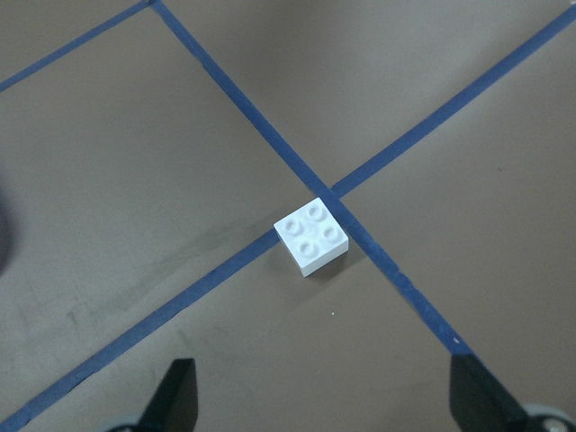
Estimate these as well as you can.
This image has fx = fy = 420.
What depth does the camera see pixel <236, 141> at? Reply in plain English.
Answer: Close to 0.294 metres.
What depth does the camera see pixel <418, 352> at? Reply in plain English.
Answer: Close to 0.228 metres.
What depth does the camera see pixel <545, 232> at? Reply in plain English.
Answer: Close to 0.246 metres.
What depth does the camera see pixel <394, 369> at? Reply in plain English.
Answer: Close to 0.226 metres.
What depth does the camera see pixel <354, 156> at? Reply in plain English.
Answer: Close to 0.280 metres.
